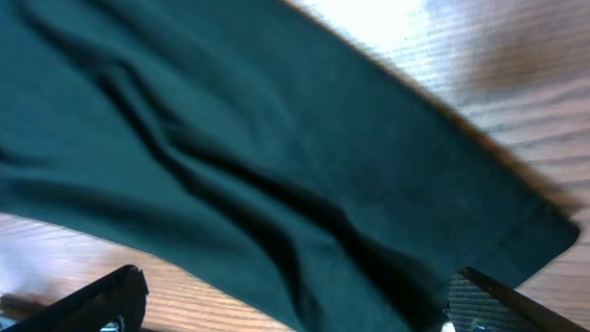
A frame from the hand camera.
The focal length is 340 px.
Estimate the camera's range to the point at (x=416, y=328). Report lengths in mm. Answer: 195
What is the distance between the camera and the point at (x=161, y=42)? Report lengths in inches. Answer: 6.7
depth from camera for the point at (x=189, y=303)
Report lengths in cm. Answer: 28.7
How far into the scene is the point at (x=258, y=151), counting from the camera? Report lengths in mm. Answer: 179
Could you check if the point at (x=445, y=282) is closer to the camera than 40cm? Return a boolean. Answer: True
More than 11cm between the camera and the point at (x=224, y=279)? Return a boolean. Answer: True
